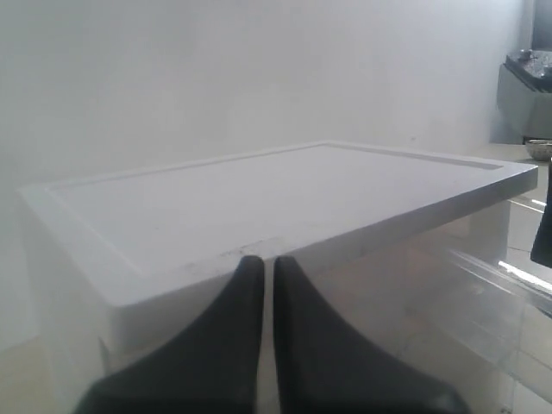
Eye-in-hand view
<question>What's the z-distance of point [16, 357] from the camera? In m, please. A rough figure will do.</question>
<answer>0.54</answer>
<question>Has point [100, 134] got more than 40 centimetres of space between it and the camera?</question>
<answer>Yep</answer>
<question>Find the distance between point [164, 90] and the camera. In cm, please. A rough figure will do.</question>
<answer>60</answer>
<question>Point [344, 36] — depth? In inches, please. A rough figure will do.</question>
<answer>35</answer>
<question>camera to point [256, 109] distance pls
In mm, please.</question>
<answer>731</answer>
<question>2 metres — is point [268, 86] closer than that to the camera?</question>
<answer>Yep</answer>
